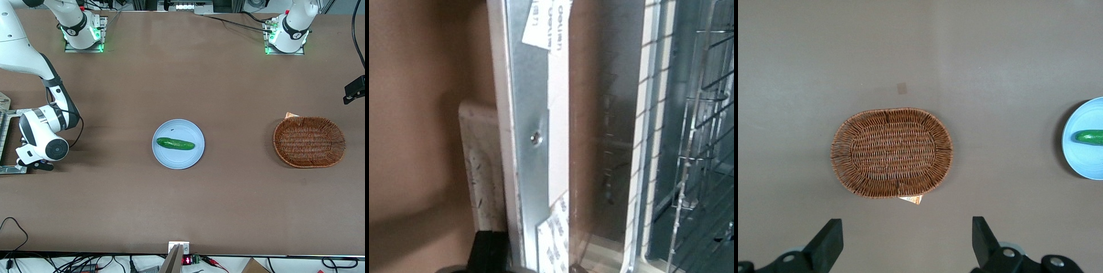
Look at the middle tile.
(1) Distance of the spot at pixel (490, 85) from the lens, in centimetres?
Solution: The spot at pixel (490, 85) sits about 18.9 centimetres away.
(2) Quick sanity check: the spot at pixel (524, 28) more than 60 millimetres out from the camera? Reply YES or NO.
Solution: YES
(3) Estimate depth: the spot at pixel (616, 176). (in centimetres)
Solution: Close to 27.4 centimetres.
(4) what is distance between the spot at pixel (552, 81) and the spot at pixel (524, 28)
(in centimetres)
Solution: Around 2.4 centimetres, point to point.
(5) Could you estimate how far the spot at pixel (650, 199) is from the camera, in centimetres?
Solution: That's 30.0 centimetres.
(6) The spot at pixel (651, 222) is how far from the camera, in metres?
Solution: Maybe 0.314 metres.
